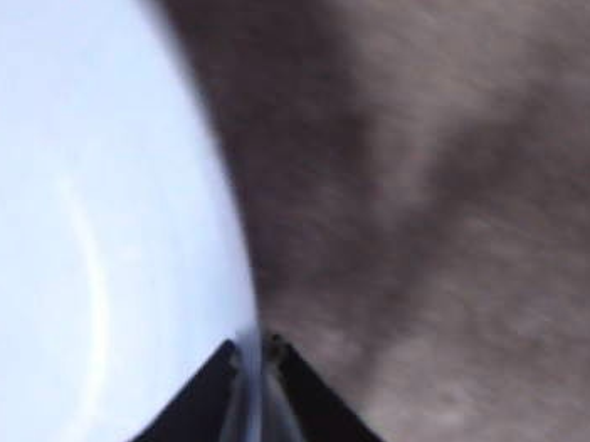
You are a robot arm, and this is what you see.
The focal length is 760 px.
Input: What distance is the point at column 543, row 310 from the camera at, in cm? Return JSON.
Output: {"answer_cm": 13.4}
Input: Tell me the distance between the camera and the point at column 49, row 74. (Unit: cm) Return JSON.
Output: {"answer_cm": 14.8}
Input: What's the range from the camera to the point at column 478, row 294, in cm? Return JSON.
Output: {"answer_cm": 13.7}
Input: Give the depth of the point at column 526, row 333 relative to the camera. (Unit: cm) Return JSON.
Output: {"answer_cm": 13.5}
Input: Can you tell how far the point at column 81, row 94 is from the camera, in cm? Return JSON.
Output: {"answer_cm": 14.8}
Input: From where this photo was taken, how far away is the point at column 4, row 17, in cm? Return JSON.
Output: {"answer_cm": 14.8}
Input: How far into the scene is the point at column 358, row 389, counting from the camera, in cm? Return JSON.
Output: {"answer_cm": 14.6}
